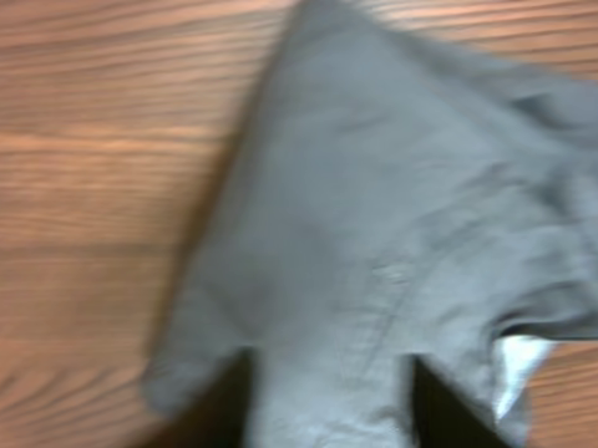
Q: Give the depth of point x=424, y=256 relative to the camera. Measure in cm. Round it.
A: about 28 cm
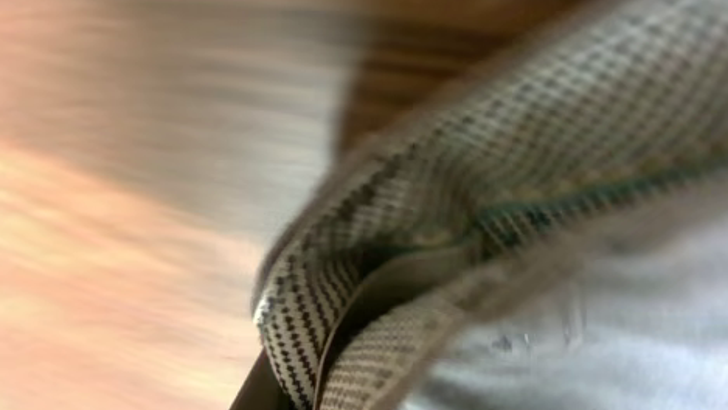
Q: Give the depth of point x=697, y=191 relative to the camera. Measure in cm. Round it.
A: about 7 cm
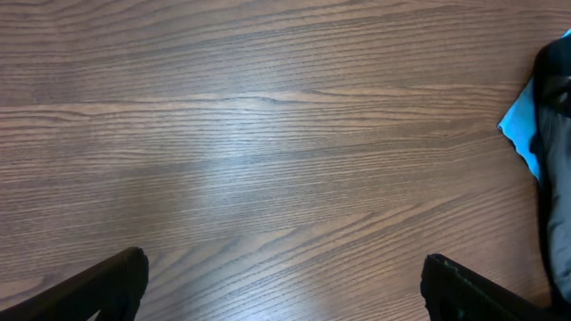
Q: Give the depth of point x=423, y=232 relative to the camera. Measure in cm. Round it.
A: about 40 cm
